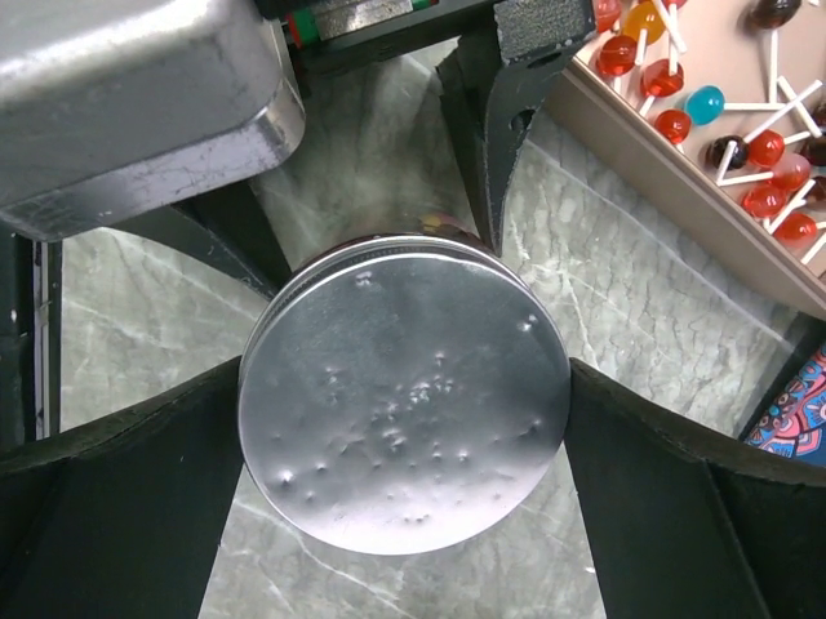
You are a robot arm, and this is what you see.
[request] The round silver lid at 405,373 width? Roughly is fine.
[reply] About 8 cm.
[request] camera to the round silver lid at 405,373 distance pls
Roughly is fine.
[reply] Looks like 12 cm.
